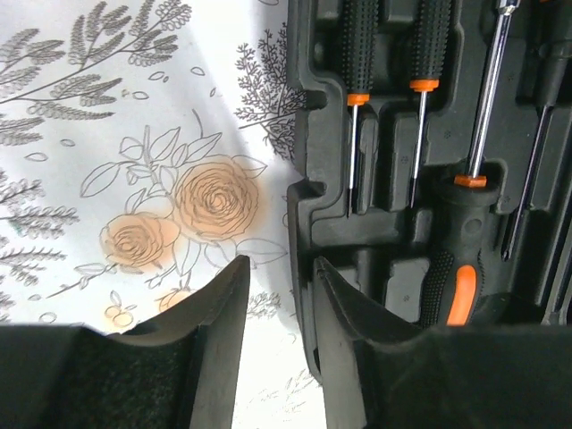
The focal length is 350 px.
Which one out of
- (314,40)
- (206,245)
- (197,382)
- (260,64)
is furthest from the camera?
(206,245)

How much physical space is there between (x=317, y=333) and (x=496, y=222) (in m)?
0.119

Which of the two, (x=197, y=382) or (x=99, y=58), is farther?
(x=99, y=58)

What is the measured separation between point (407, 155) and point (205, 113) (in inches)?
3.41

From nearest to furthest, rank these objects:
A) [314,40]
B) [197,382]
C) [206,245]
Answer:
[197,382] → [314,40] → [206,245]

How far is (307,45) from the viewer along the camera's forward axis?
117 mm

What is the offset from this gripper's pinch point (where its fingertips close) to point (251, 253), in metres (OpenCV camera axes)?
(-0.014, -0.002, 0.023)

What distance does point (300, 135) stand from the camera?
13.0cm

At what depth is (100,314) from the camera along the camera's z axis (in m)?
0.164

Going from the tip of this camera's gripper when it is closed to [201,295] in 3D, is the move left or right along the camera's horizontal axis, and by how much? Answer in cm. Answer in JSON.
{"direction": "left", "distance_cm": 2.1}

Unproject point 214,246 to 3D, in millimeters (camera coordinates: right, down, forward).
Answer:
(-35, 13, 166)

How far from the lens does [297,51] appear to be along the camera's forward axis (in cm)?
11.6

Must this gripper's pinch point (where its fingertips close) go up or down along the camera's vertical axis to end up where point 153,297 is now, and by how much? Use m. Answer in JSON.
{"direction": "down", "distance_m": 0.019}

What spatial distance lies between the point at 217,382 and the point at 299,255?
0.065m

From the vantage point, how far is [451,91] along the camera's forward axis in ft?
0.466

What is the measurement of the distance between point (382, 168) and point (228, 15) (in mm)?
88

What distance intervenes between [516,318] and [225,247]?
17.6 cm

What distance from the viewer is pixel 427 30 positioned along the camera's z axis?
0.130 meters

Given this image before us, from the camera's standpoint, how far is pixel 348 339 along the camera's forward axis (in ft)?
0.231

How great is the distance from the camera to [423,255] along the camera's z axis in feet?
0.557

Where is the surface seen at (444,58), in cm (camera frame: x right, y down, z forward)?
(6.4, -6.6, 14.1)

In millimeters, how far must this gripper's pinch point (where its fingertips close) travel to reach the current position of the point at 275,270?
30

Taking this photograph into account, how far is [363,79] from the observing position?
130mm

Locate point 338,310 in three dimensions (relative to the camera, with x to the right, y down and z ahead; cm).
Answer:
(1.3, 2.3, 8.8)

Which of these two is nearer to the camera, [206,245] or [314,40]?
[314,40]

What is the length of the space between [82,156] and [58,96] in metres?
0.024

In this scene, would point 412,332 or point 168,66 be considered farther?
point 168,66
